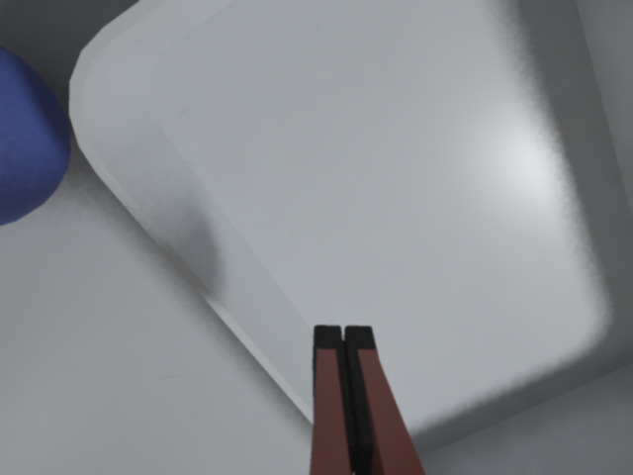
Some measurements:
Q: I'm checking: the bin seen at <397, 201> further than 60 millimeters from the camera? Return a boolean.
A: True
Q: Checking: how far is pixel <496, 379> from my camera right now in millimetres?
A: 196 millimeters.
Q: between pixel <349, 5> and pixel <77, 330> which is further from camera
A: Pixel <77, 330>.
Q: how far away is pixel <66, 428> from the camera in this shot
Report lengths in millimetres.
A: 195 millimeters.
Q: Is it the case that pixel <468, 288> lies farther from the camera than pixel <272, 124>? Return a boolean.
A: True
